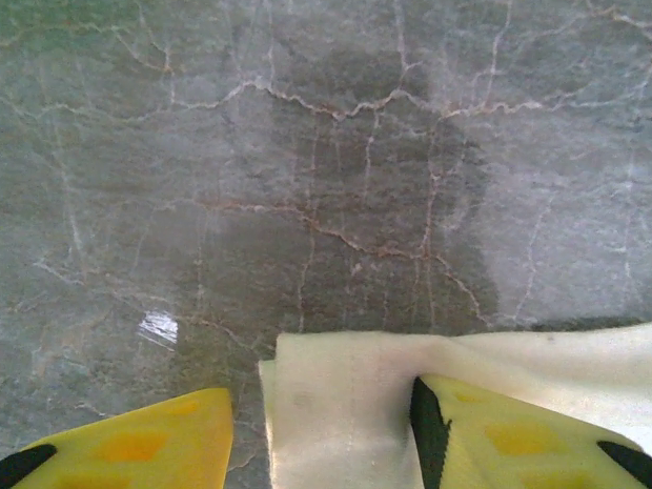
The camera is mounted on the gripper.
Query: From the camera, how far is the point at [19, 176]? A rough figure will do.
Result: Roughly 0.08 meters.
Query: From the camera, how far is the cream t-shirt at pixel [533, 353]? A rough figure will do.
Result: Roughly 0.09 meters.
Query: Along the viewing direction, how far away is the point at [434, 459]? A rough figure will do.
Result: Roughly 0.08 meters.
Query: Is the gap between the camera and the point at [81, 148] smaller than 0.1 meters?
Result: Yes.
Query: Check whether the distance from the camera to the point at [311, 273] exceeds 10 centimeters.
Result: No.
